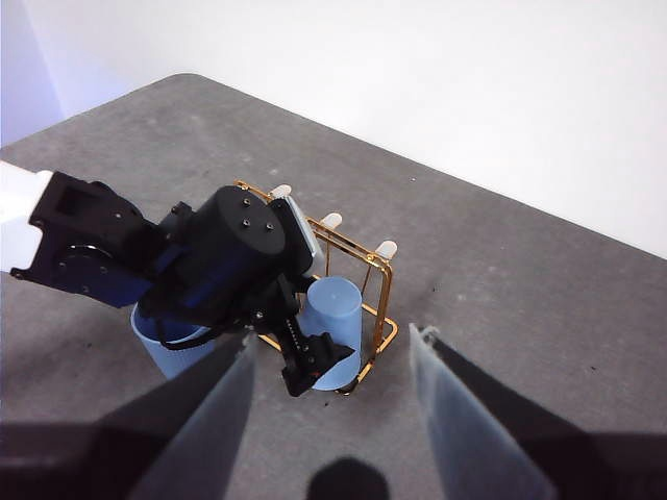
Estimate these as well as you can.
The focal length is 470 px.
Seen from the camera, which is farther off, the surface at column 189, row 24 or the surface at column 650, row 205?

The surface at column 189, row 24.

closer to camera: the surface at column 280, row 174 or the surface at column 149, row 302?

The surface at column 149, row 302.

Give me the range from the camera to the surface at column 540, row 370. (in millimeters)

596 mm.

